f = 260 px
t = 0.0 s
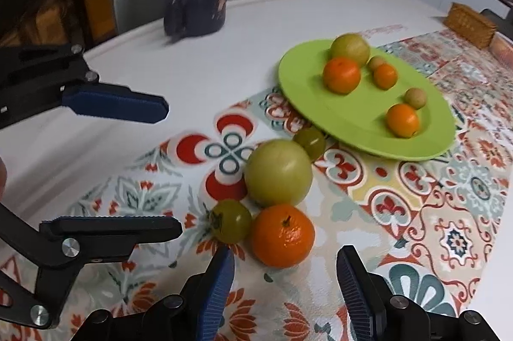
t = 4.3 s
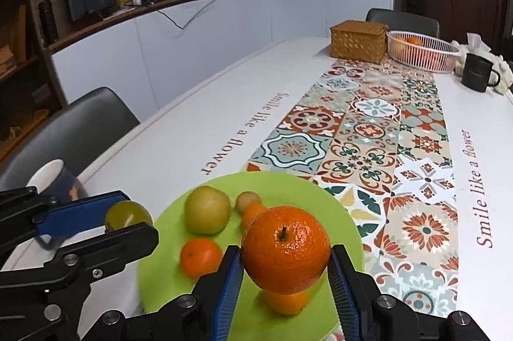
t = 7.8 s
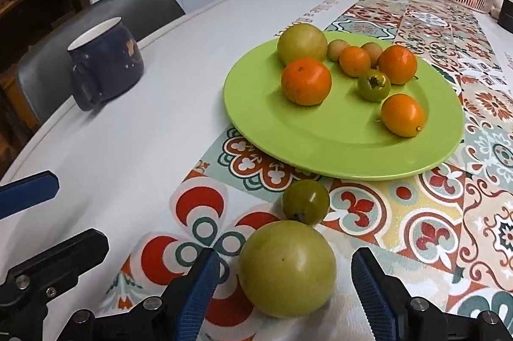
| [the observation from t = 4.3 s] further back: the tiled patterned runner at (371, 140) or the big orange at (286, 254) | The tiled patterned runner |
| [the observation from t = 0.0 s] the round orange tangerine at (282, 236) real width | 3.9 cm |
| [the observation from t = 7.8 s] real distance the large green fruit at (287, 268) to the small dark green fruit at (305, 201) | 4.8 cm |
